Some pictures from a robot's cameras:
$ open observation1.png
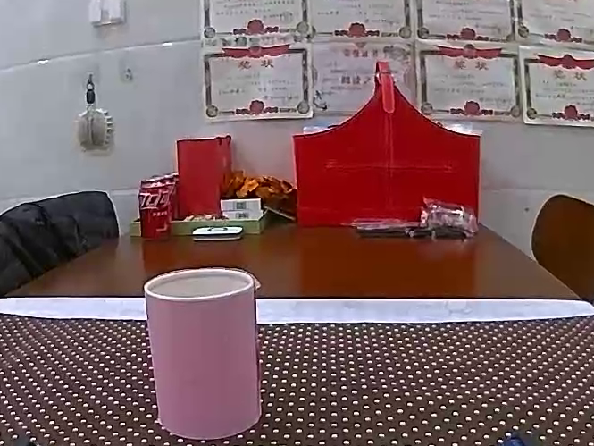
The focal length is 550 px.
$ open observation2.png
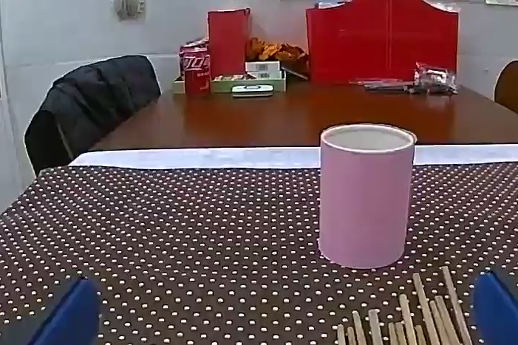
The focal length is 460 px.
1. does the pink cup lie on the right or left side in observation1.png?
left
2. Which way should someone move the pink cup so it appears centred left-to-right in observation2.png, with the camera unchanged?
left
